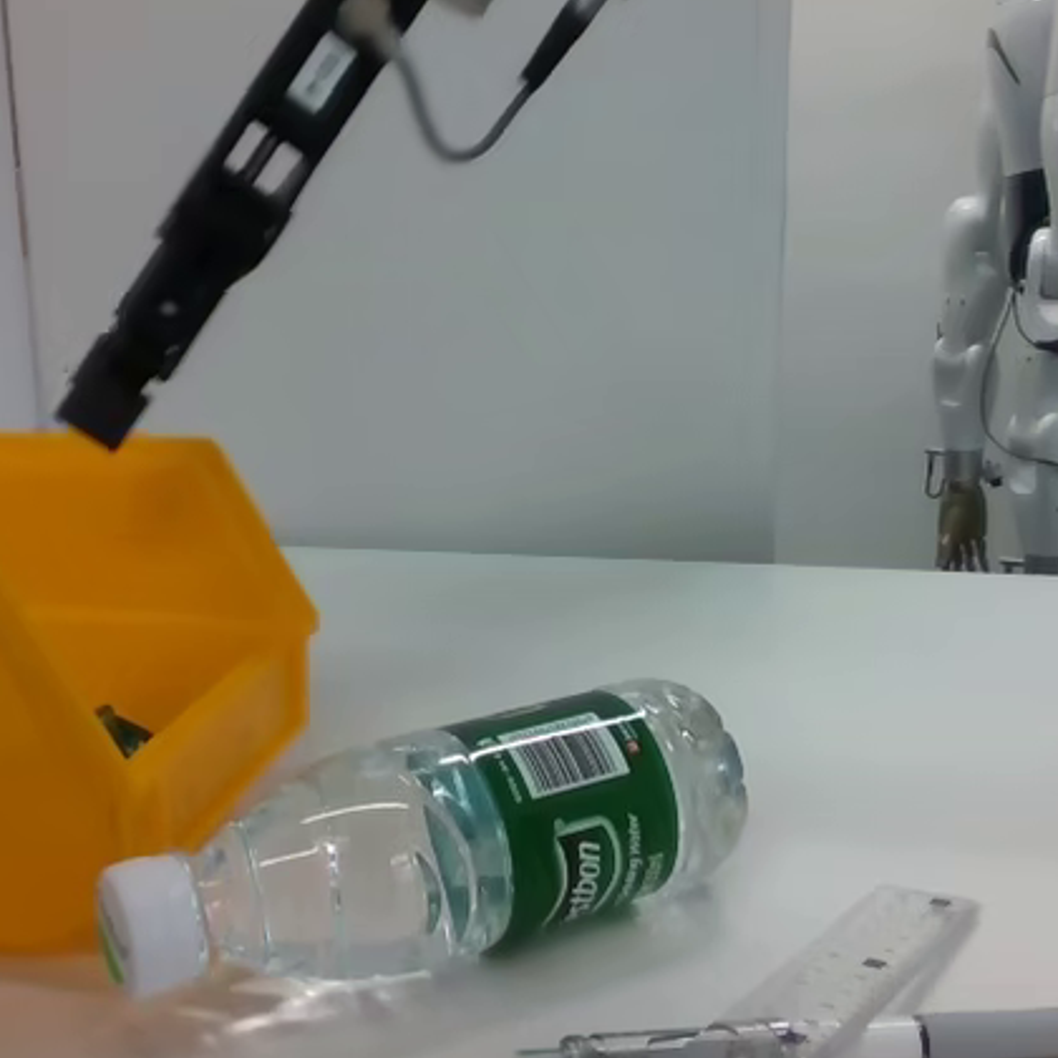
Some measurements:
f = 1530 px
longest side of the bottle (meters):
0.176
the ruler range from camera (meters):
0.356
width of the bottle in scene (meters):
0.058
